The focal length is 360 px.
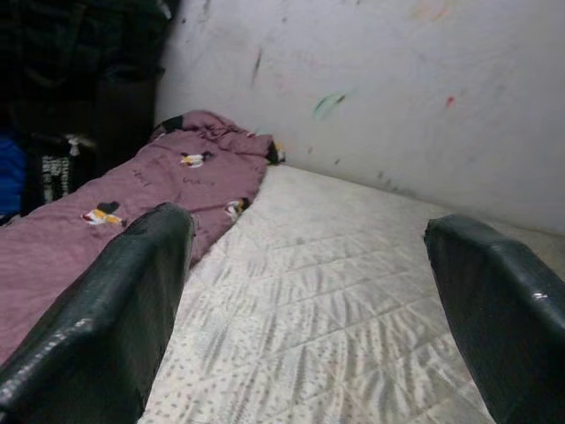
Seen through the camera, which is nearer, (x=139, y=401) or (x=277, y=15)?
(x=139, y=401)

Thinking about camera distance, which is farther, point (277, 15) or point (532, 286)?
point (277, 15)

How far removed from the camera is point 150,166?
107.4 centimetres

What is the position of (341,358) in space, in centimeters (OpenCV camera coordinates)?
(9.8, 25.9, 62.3)

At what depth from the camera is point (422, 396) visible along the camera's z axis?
0.588 meters

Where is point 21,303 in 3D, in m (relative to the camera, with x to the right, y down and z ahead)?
(-0.412, 0.148, 0.562)

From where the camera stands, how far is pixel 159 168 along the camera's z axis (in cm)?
107.6

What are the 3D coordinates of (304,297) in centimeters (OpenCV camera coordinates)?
(4.0, 18.3, 74.6)

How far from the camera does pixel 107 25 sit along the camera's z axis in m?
0.992

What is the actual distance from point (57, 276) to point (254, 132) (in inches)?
37.66

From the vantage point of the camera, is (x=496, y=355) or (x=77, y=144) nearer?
(x=496, y=355)

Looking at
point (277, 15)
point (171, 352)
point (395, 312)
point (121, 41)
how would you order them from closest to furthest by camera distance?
point (171, 352) → point (395, 312) → point (121, 41) → point (277, 15)

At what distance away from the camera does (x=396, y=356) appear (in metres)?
0.654

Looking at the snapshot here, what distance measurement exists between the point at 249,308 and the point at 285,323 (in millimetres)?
74

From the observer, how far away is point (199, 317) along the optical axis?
0.634 m

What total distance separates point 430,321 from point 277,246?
38.3 cm

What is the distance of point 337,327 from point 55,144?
3.618ft

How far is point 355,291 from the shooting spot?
2.622 ft

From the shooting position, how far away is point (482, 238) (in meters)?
0.080

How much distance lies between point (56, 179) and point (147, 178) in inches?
18.62

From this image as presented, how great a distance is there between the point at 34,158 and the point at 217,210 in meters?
0.749

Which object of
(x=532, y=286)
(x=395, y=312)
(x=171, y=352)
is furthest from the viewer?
(x=395, y=312)

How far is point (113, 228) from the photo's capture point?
782 mm
